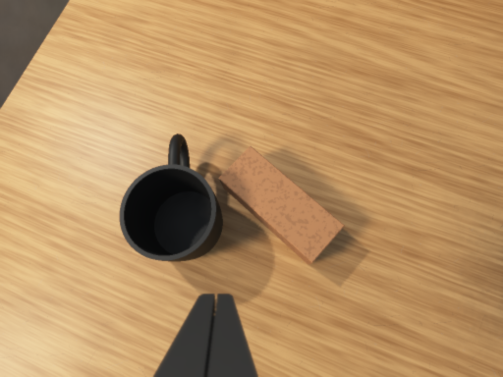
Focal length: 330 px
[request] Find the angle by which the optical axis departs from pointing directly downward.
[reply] 16°.
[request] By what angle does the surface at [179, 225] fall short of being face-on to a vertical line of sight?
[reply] 0°.
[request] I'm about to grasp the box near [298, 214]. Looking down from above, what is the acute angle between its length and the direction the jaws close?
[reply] 43°.
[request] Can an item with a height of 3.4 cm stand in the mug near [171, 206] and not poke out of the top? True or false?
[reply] True.
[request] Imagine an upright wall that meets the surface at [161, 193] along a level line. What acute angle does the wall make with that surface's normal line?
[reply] 85°.
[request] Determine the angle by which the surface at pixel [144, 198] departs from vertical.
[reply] 3°.
